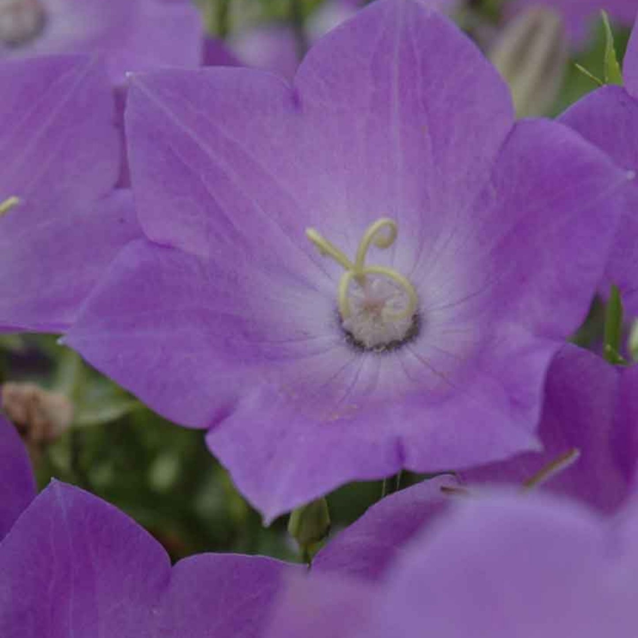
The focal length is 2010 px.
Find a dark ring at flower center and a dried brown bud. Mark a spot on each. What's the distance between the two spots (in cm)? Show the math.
Dark ring at flower center: at (387, 345), depth ~ 16.8 cm
Dried brown bud: at (533, 60), depth ~ 20.6 cm
Difference across the image ~ 3.3 cm
Depth difference = 20.6 - 16.8 = 3.8 cm
Total distance = sqrt(difference across the image**2 + depth difference**2) = sqrt(3.3**2 + 3.8**2) = 5.0 cm
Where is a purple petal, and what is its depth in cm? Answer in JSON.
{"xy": [383, 530], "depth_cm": 14.0}
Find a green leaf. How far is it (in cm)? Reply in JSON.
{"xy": [613, 327], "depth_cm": 15.9}
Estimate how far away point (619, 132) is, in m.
0.153
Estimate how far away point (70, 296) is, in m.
0.164
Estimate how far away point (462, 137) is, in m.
0.157
